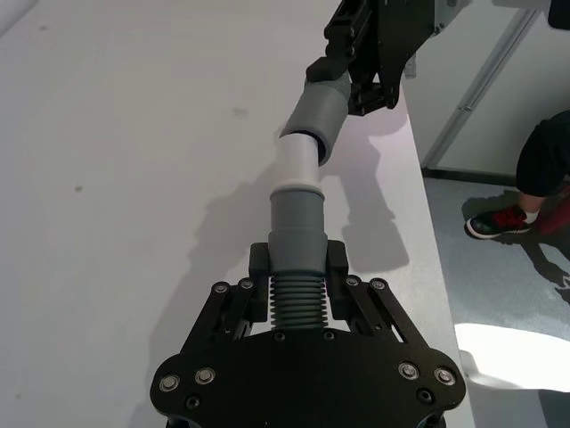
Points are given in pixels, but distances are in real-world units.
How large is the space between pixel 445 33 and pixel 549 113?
0.51 metres

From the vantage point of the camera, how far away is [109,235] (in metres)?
0.27

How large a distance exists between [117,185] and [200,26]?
0.28m

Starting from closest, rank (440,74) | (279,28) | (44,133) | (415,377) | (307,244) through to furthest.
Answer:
(415,377) → (307,244) → (44,133) → (279,28) → (440,74)

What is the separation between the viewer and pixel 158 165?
0.32m

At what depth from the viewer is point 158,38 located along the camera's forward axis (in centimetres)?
43.2

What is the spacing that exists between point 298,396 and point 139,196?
0.24 metres

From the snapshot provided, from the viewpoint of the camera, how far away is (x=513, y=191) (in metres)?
1.44

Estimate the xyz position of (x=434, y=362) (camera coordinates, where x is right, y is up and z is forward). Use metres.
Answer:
(0.049, -0.048, 0.114)

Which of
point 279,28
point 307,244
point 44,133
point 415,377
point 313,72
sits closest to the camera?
point 415,377

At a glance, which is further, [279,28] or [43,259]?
[279,28]

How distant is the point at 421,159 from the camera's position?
1.34 meters

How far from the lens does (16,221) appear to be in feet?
0.88

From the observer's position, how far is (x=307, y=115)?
19.4cm

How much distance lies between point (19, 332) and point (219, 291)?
16.5cm

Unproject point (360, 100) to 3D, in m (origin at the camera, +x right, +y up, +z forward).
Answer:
(0.050, 0.075, 0.229)

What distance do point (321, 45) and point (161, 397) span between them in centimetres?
47.3

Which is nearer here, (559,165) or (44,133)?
(44,133)

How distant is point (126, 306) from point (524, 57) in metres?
1.23

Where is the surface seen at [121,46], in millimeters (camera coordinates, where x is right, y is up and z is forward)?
(-193, 199, 412)

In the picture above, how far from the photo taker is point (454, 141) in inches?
49.87

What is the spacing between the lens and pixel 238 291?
6.09 inches

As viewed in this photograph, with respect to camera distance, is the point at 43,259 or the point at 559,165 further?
the point at 559,165
